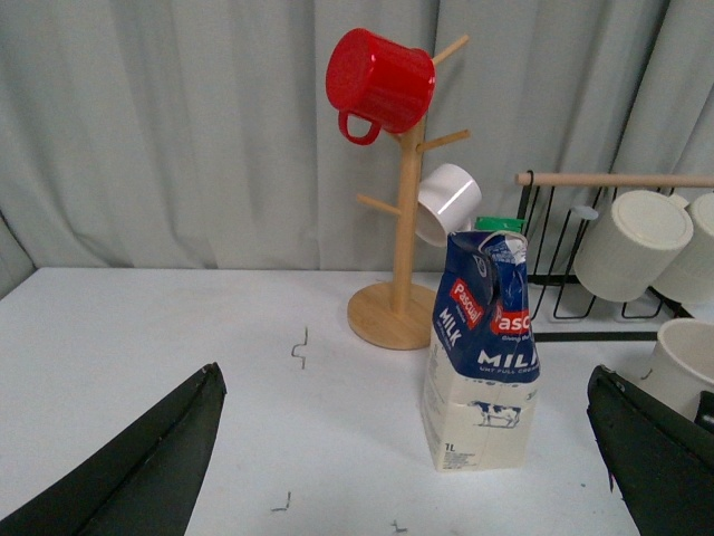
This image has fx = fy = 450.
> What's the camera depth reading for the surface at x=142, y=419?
It's 0.079 metres away.
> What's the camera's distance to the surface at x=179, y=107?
I'd estimate 0.493 metres.
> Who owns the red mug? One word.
Unknown
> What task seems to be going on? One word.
Tidying
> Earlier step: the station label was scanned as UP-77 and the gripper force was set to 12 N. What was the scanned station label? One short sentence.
The scanned station label was UP-77.
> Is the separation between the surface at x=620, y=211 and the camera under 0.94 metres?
yes
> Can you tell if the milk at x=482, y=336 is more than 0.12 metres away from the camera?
yes
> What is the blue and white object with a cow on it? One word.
Carton
